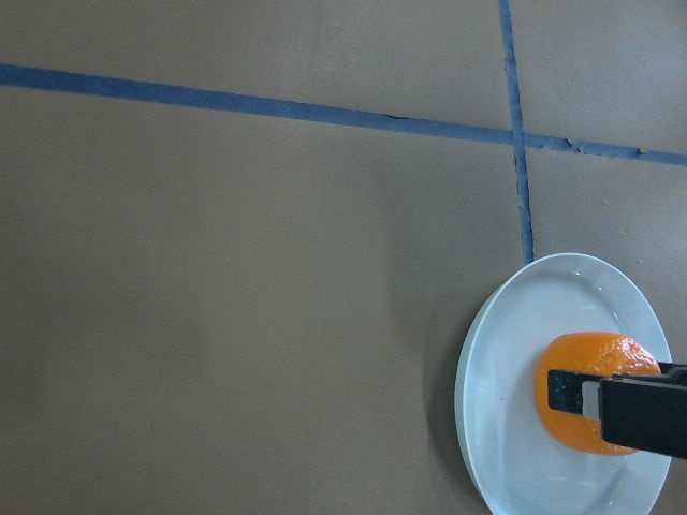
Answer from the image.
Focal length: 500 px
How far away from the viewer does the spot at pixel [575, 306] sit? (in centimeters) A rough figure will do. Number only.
35
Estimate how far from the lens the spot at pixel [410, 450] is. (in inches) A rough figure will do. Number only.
11
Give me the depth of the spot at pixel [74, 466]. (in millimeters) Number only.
215
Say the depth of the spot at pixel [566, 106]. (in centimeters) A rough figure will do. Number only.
37
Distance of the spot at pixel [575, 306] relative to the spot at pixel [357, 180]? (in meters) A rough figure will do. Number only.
0.18
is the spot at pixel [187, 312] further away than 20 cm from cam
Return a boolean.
True
